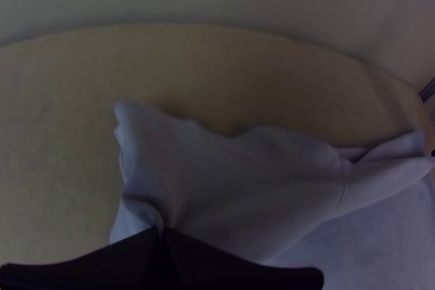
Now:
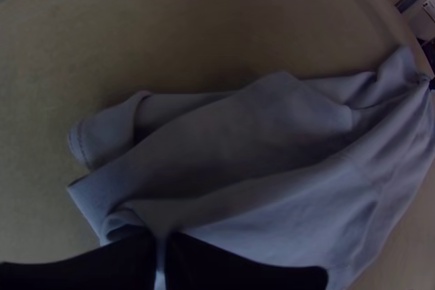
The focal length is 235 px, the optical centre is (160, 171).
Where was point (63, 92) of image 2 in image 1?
[118, 117]
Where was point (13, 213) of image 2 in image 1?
[50, 191]
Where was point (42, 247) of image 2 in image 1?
[64, 223]
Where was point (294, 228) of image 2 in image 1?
[273, 260]
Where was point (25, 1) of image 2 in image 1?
[102, 37]
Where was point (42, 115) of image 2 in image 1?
[97, 128]
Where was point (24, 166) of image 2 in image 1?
[72, 160]
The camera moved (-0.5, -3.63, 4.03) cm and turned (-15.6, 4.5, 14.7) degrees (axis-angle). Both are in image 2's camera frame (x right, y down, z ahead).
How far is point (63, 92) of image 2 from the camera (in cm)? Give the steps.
Match in image 1: (118, 117)
Lens distortion: too large to triangulate
Estimated depth ≈ 15.2 cm
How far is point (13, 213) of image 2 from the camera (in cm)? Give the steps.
Match in image 1: (50, 191)
Lens distortion: too large to triangulate
Estimated depth ≈ 13.8 cm
